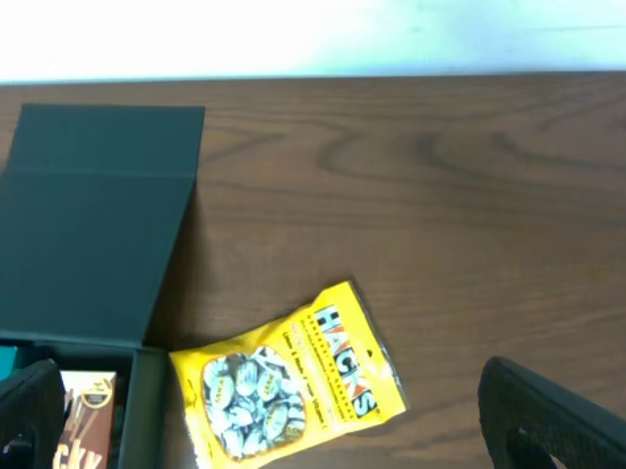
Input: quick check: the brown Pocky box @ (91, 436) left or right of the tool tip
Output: left
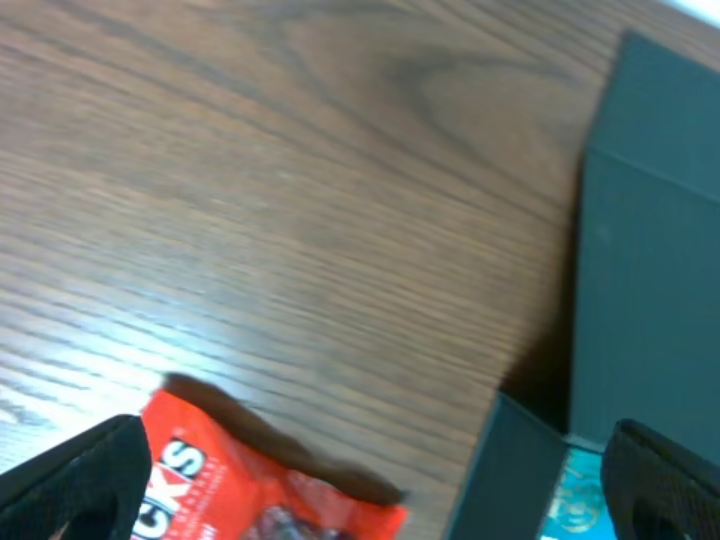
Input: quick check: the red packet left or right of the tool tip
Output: left
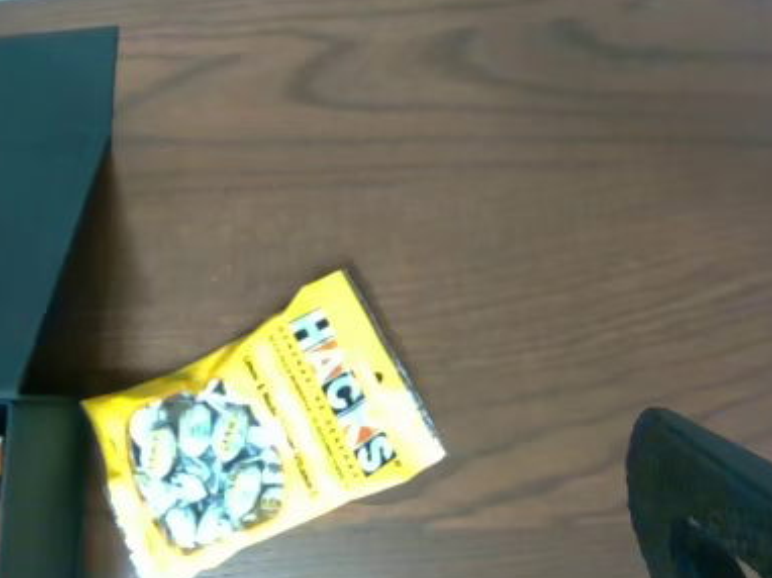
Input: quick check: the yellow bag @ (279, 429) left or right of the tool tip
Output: left
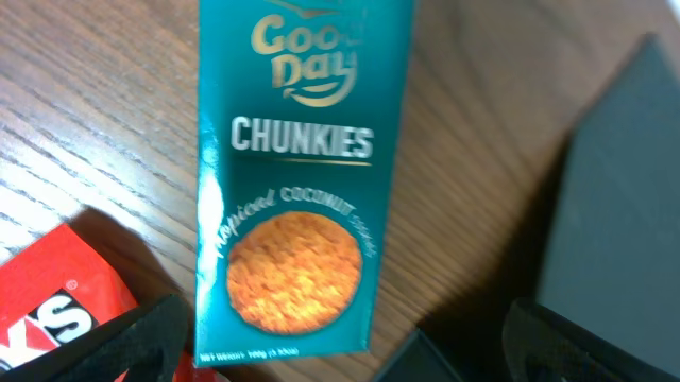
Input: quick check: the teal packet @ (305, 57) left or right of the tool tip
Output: left
